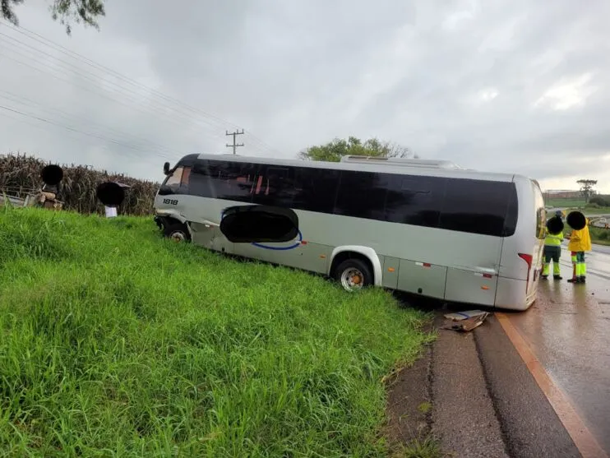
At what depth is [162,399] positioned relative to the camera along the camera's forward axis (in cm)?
281

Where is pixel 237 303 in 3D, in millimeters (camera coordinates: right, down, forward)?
(-820, 905, 4910)

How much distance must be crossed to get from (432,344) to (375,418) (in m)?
2.33

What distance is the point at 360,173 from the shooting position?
7566 millimetres

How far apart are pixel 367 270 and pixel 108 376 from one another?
16.2 ft

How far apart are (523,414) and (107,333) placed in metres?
3.60

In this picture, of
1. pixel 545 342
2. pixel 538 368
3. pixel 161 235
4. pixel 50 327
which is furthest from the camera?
pixel 161 235

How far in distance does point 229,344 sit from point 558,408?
2865 mm

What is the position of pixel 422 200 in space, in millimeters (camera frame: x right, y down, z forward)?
(2012, -494, 6895)

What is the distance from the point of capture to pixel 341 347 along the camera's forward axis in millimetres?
3973

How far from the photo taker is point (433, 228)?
22.0ft

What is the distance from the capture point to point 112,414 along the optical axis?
2.60 meters

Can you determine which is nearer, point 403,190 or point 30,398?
point 30,398

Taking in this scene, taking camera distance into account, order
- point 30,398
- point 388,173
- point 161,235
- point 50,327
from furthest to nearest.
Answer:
1. point 161,235
2. point 388,173
3. point 50,327
4. point 30,398

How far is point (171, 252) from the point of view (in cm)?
827

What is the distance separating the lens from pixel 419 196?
693 centimetres

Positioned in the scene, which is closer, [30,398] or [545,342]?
[30,398]

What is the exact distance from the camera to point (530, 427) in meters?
3.03

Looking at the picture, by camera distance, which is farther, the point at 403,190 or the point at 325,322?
the point at 403,190

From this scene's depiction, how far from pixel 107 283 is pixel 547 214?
7.68 metres

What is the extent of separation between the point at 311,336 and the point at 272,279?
9.02 ft

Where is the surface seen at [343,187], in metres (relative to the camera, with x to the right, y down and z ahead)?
(0.73, -0.80, 7.66)

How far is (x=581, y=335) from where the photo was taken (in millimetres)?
5566
